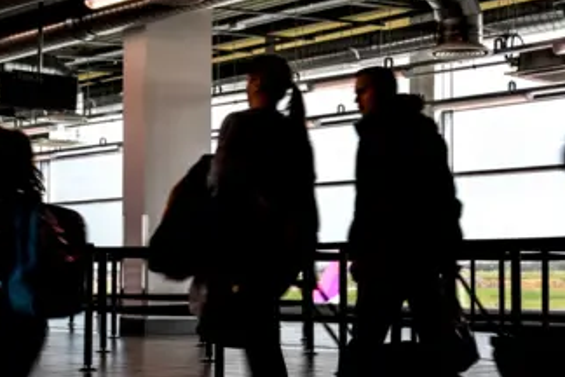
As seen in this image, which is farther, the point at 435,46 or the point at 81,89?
the point at 81,89

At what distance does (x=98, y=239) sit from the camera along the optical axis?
2358 centimetres

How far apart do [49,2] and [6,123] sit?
416 inches

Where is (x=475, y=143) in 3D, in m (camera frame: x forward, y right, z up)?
(17.92, 2.94, 0.68)

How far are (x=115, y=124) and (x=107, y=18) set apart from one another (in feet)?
38.1

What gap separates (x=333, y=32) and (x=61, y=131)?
31.0 ft

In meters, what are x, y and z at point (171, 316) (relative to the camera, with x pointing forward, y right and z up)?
(12.29, -1.17, -1.35)

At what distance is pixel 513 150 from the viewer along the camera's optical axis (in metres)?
17.4

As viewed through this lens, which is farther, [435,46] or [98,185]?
[98,185]

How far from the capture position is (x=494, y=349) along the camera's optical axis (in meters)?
3.52

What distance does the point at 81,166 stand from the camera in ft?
81.1

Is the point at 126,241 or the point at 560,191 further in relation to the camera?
the point at 560,191

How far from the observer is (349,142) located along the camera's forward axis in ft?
64.8

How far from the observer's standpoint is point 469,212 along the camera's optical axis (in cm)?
1796

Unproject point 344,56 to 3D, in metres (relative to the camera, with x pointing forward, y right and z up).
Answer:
(16.31, 0.86, 1.83)

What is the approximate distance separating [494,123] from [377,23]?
2534 millimetres

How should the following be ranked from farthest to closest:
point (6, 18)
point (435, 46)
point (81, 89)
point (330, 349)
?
point (81, 89) > point (6, 18) > point (435, 46) > point (330, 349)

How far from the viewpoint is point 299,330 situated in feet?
42.7

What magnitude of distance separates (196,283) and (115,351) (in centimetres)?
564

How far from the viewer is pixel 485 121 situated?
17.9 meters

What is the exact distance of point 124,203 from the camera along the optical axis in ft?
43.2

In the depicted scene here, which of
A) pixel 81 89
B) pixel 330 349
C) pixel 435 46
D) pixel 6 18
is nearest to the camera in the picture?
pixel 330 349

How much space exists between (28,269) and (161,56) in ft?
32.9
